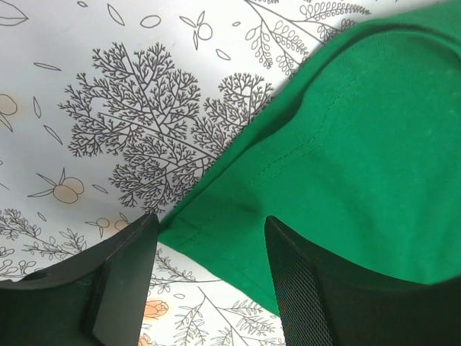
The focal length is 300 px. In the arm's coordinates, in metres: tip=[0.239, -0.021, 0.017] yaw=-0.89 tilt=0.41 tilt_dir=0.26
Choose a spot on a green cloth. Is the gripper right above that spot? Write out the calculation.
Green cloth: pixel (350, 158)
Going straight down, the gripper lands at: (206, 216)
Error right in the image ≈ 0.071 m
Error up in the image ≈ 0.029 m
Image right, in the arm's axes = (cos(yaw), sin(yaw)) = (cos(-0.89), sin(-0.89)) = (0.629, -0.777)
Image up, in the arm's axes = (-sin(yaw), cos(yaw)) = (0.777, 0.629)
Move = error right · image right + error up · image up = 0.071 · (0.629, -0.777) + 0.029 · (0.777, 0.629) = (0.067, -0.037) m
Target = tip + move = (0.239, -0.021) + (0.067, -0.037) = (0.306, -0.058) m
Length of the move = √(0.067² + (-0.037)²) = 0.077 m
Lined up (within 0.02 m)? 0.077 ≥ 0.02, so no
